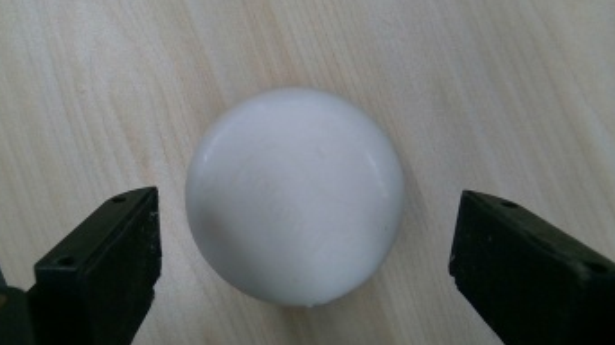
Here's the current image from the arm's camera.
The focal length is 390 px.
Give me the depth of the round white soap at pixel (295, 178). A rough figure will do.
That's 11 cm.

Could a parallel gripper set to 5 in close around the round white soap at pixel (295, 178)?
yes

